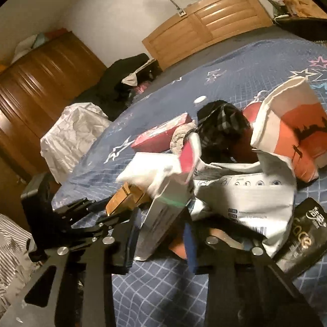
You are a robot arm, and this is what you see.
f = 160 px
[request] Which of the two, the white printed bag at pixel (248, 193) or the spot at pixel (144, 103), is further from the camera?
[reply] The spot at pixel (144, 103) is farther.
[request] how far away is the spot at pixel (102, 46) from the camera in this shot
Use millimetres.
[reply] About 1757 millimetres from the camera.
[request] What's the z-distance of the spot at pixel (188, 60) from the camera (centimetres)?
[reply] Roughly 122.7 centimetres.
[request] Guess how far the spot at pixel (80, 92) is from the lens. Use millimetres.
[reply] Its depth is about 1756 millimetres.
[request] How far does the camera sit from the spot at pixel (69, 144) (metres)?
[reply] 1.210 metres.
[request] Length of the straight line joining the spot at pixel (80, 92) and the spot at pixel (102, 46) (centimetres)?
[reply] I get 87.7 centimetres.
